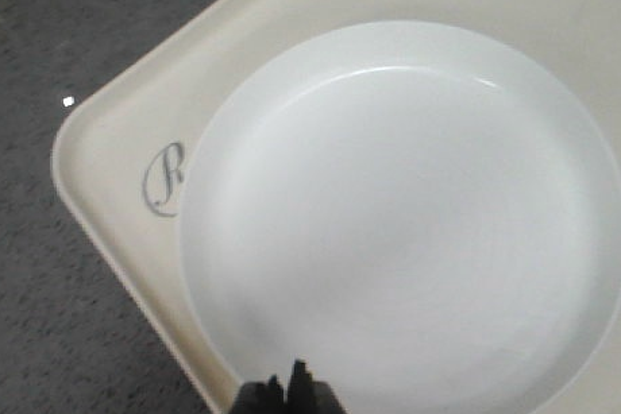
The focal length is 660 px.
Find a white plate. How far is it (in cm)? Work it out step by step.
Location: (405, 216)
Opposite edges: (204, 133), (608, 323)
Apparent size = √((608 - 204)² + (323 - 133)²) = 446 px
True size ≈ 18.6 cm
Depth = focal length · true size / apparent size = 660 · 18.6 / 446 = 27.5 cm
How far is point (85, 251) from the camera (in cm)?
31.6
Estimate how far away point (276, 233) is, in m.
0.301
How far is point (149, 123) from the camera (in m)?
0.321
